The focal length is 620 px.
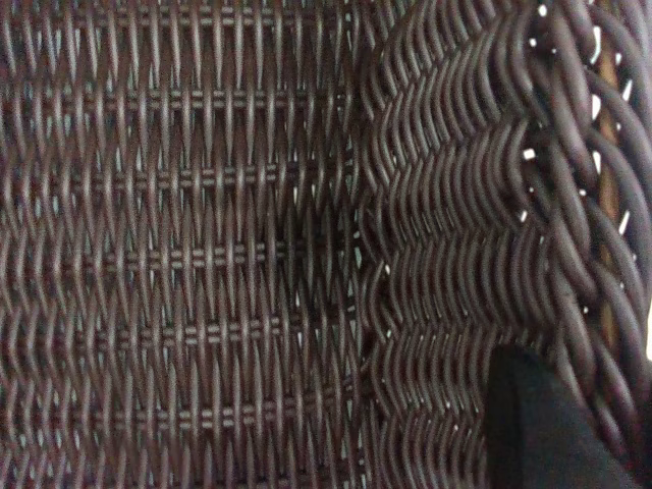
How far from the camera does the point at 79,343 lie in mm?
239

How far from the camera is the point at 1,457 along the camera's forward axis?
0.23 metres

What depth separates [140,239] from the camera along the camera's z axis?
24.0cm

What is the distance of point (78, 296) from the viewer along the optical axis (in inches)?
9.43

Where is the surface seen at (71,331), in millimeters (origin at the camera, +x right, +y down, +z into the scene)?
(-99, 30, 238)

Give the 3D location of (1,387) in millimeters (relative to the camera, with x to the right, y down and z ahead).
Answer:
(-123, 50, 233)

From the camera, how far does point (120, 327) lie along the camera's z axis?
240mm

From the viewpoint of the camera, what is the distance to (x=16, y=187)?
0.24m

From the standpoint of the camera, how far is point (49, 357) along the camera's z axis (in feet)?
0.78

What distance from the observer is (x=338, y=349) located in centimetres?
24.3

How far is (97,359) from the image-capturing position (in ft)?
0.78
